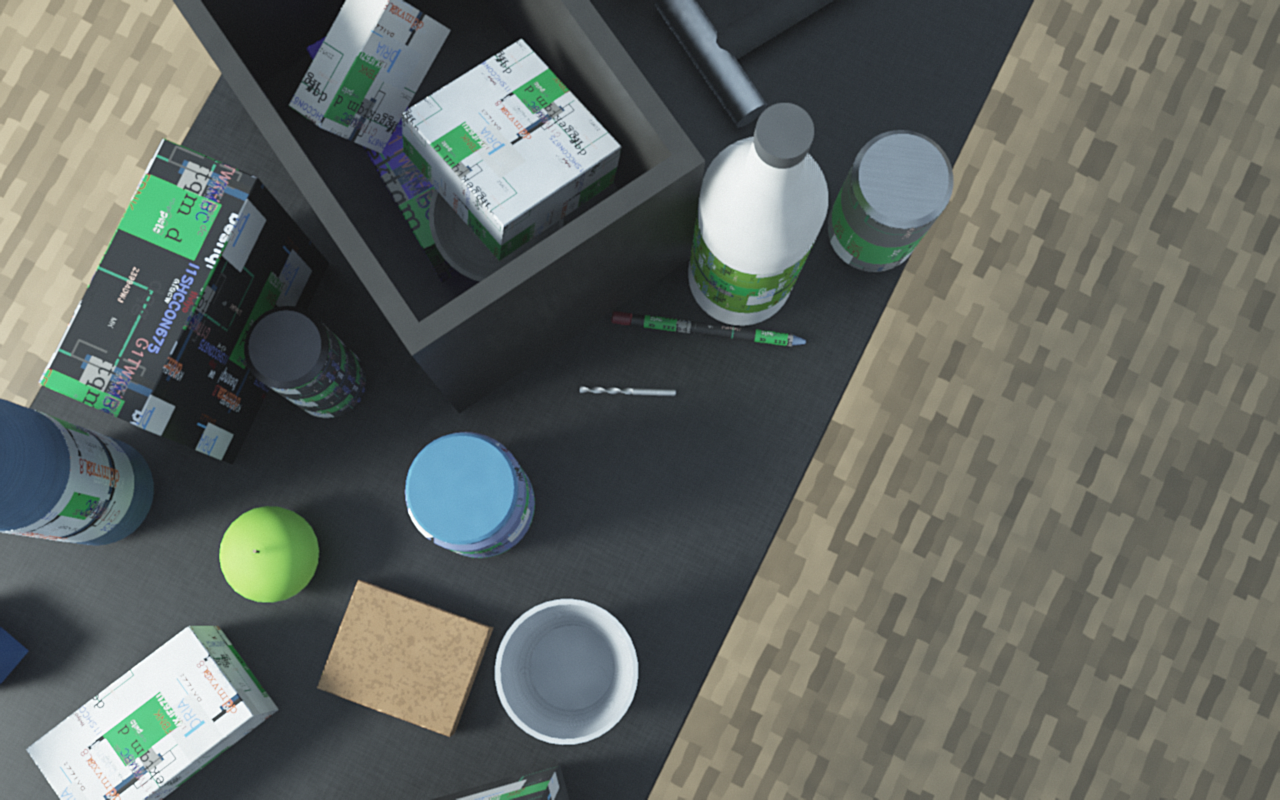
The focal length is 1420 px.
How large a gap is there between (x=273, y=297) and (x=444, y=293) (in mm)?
130

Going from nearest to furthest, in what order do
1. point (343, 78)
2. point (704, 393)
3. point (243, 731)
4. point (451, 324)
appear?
point (451, 324) < point (343, 78) < point (243, 731) < point (704, 393)

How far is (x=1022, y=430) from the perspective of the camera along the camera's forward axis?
1.85 m

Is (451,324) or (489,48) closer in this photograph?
(451,324)

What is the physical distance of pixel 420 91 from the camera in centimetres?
104.4

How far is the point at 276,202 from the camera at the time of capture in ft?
2.87

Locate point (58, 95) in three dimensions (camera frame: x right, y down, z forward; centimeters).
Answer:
(-78.6, -41.2, 191.9)

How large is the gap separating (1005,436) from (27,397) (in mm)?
1278

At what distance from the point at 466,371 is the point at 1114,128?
4.292 ft

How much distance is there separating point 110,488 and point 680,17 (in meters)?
0.51

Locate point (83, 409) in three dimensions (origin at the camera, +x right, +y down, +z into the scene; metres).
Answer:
(-0.396, 0.007, 1.009)

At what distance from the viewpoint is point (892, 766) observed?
178.6cm

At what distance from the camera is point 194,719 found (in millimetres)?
910

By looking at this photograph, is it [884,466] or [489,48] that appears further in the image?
[884,466]

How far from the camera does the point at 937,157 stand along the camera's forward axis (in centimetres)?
91.4

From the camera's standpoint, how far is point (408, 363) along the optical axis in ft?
3.33

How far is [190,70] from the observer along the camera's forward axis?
1925 millimetres
